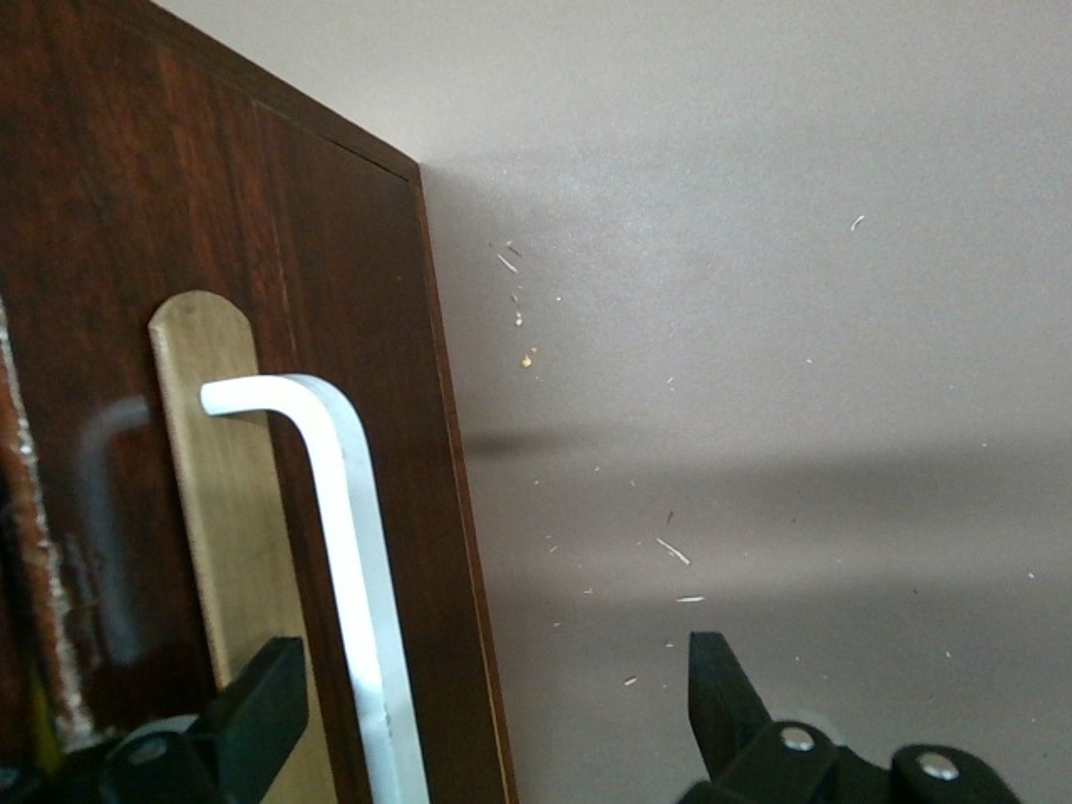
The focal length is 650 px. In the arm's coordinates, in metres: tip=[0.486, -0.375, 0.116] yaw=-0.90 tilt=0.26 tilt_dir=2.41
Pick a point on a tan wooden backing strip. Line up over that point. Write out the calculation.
Tan wooden backing strip: at (203, 339)
Spot straight below the gripper: (590, 513)
Gap right in the image ≈ -0.061 m
Gap up in the image ≈ 0.081 m
Image right, in the arm's axes = (cos(yaw), sin(yaw)) = (cos(-0.90), sin(-0.90)) = (0.622, -0.783)
Image up, in the arm's axes = (-sin(yaw), cos(yaw)) = (0.783, 0.622)
Move = gap right · image right + gap up · image up = -0.061 · (0.622, -0.783) + 0.081 · (0.783, 0.622) = (0.025, 0.098) m
Target = tip + move = (0.486, -0.375) + (0.025, 0.098) = (0.511, -0.277) m
Distance to move = √(0.025² + 0.098²) = 0.101 m
Lined up before the move (within 0.02 m)? 0.101 ≥ 0.02, so no
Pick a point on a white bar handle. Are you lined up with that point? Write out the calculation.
White bar handle: at (319, 409)
Spot straight below the gripper: (590, 513)
Gap right in the image ≈ -0.029 m
Gap up in the image ≈ 0.066 m
Image right, in the arm's axes = (cos(yaw), sin(yaw)) = (cos(-0.90), sin(-0.90)) = (0.622, -0.783)
Image up, in the arm's axes = (-sin(yaw), cos(yaw)) = (0.783, 0.622)
Move = gap right · image right + gap up · image up = -0.029 · (0.622, -0.783) + 0.066 · (0.783, 0.622) = (0.034, 0.064) m
Target = tip + move = (0.486, -0.375) + (0.034, 0.064) = (0.520, -0.311) m
Distance to move = √(0.034² + 0.064²) = 0.072 m
Lined up (within 0.02 m)? 0.072 ≥ 0.02, so no
